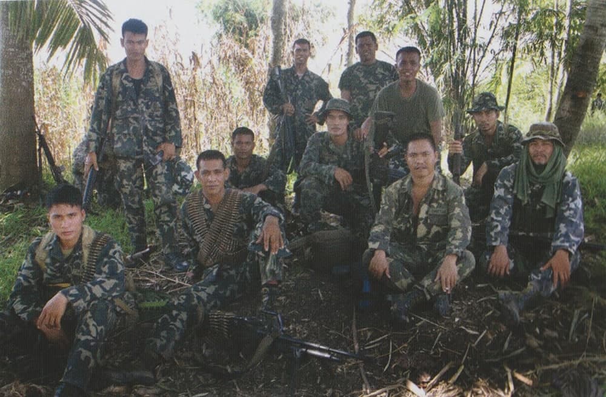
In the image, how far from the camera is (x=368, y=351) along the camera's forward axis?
3.48 meters

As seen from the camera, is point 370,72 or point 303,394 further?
point 370,72

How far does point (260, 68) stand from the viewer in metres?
8.94

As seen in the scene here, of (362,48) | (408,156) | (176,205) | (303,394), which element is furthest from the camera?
(362,48)

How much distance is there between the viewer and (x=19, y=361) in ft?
11.1

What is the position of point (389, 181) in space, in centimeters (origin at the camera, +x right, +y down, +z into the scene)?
(94, -19, 528)

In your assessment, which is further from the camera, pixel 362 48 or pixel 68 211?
pixel 362 48

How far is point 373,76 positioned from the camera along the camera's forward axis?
616 centimetres

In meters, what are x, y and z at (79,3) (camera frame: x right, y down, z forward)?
(-2.61, -2.27, 5.64)

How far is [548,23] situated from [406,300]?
624 cm

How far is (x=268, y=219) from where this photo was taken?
12.6 ft

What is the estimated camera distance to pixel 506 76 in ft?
33.7

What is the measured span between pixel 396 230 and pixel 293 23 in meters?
6.89

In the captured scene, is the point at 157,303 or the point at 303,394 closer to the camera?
the point at 303,394

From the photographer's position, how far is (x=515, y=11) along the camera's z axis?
790cm

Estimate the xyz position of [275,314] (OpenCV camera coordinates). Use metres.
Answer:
(-0.20, 0.82, 3.44)

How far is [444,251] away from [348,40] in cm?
858

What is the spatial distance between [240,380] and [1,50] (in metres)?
5.75

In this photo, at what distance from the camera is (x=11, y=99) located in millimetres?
6504

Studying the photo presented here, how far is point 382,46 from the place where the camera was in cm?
1149

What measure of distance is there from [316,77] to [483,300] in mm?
3708

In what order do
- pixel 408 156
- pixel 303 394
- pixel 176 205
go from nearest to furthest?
pixel 303 394 → pixel 408 156 → pixel 176 205

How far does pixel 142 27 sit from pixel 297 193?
245 centimetres
